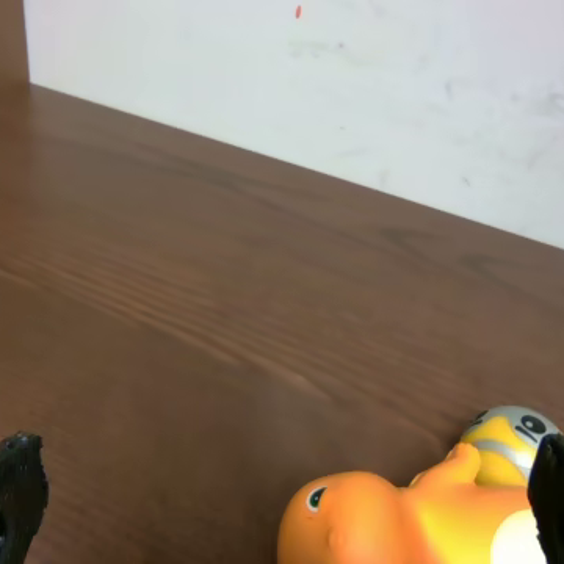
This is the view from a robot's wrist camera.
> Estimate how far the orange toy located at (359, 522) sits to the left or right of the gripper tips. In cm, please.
3.1 centimeters right
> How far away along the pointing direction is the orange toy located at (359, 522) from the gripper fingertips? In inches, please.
2.5 inches
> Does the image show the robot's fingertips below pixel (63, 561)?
no
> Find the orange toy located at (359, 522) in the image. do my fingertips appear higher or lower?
higher
